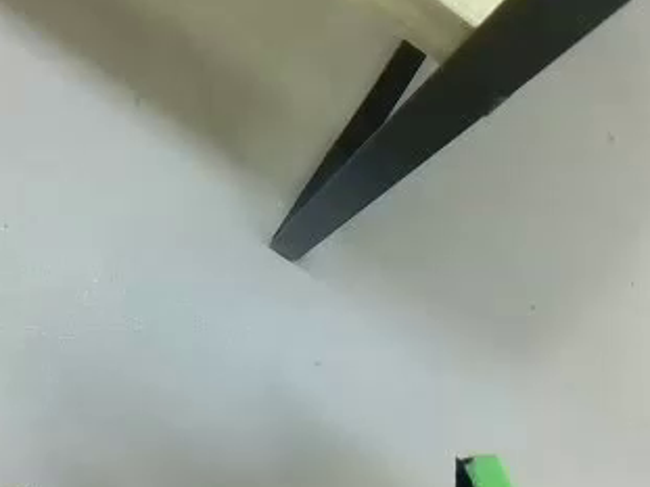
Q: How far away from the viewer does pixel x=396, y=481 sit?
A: 25.6 cm
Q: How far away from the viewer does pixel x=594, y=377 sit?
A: 28.4 cm
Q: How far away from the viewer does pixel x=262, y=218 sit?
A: 26.0 cm
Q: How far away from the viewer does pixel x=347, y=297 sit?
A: 26.3 cm
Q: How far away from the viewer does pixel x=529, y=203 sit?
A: 28.9 cm
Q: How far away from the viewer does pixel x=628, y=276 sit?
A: 29.6 cm
